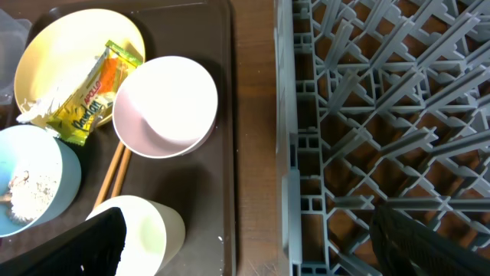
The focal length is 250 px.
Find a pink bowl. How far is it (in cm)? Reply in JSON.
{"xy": [165, 103], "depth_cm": 30.9}
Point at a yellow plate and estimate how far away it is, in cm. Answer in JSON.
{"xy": [66, 46], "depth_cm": 35.7}
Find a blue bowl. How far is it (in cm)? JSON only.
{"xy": [29, 146], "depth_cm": 29.6}
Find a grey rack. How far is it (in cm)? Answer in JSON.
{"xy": [383, 103], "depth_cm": 26.0}
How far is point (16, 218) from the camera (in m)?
0.287
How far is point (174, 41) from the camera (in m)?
0.344
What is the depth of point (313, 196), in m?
0.257
